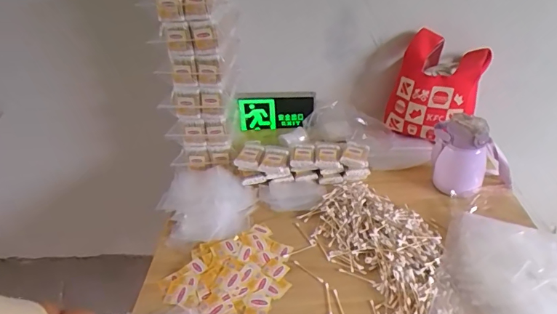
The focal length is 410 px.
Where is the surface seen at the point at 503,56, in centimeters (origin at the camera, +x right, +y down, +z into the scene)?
(66.1, -29.6, 117.5)

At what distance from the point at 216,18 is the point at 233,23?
0.548 ft

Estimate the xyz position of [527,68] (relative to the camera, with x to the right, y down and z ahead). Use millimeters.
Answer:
(745, -264, 1193)

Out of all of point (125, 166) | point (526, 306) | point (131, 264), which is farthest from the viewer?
point (131, 264)

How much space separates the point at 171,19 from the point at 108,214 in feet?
2.370

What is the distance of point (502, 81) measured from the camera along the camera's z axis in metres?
1.205

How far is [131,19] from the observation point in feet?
3.148

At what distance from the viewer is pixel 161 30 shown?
93.0 centimetres

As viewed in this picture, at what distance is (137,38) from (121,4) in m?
0.078

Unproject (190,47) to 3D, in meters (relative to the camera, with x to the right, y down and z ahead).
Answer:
(-0.191, -0.240, 0.918)

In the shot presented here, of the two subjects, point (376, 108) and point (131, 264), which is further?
point (131, 264)

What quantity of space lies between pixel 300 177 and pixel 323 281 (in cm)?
30.0

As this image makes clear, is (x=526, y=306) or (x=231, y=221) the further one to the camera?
(x=231, y=221)

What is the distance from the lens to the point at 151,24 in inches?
36.58

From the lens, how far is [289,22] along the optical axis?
1092mm

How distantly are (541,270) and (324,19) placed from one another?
77.3 cm

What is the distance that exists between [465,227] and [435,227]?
0.059m

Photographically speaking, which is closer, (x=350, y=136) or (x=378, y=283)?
(x=378, y=283)

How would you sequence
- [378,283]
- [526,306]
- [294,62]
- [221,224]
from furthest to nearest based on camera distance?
[294,62], [221,224], [378,283], [526,306]

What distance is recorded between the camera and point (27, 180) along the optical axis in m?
1.340

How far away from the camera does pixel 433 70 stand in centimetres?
102.7

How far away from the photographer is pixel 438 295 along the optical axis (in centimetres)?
66.7

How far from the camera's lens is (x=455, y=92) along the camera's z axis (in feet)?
3.196
